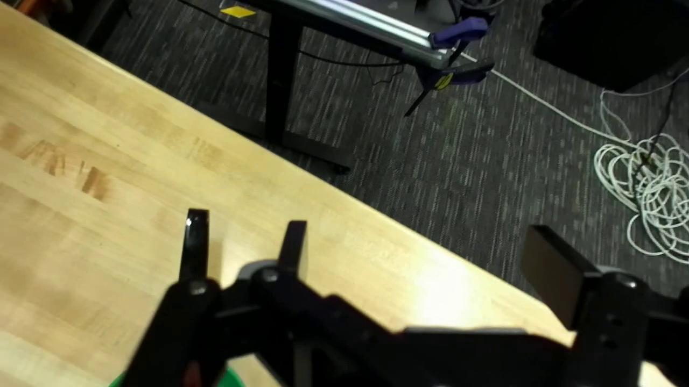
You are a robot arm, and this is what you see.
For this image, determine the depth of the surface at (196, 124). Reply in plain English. The depth is 0.427m.
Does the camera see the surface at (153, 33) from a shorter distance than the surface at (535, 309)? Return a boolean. false
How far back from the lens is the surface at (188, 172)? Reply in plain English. Roughly 0.411m from the viewpoint.
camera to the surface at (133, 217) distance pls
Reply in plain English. Estimated at 0.390m.
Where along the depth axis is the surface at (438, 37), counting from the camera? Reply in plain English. Looks like 0.594m.
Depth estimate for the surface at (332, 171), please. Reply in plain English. Estimated at 1.486m.
